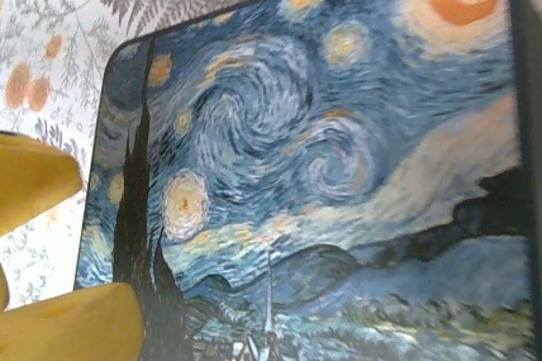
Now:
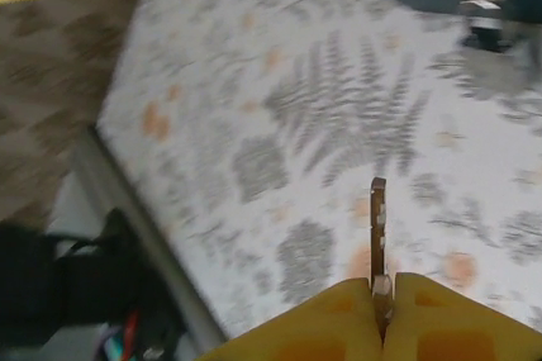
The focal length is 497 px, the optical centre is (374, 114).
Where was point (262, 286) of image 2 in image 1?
out of view
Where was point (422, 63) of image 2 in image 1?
hidden
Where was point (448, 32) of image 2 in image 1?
hidden
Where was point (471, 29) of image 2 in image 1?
out of view
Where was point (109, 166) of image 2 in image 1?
out of view
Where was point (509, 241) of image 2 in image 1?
out of view
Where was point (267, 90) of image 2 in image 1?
hidden
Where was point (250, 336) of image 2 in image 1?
on the gripper
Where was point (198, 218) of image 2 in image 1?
out of view
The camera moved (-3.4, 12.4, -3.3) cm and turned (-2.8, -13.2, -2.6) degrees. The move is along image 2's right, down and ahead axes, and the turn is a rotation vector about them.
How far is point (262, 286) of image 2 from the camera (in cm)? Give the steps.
Match in image 1: out of view, so can't triangulate
Estimated depth: about 34.3 cm
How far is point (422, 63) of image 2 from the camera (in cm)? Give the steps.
Match in image 1: hidden, so can't triangulate
Estimated depth: about 28.0 cm
